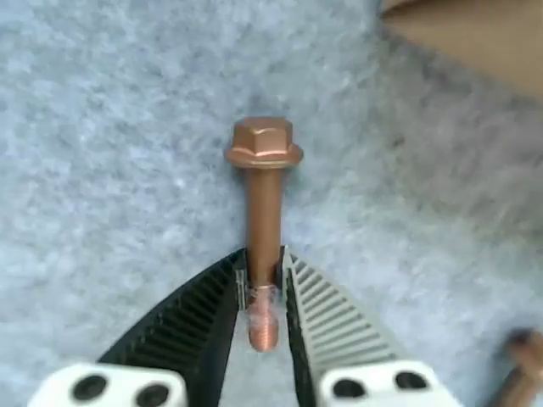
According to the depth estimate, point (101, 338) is 12.7 cm from the camera.
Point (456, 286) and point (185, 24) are 10.6 cm apart.
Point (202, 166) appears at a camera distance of 10.3 cm.
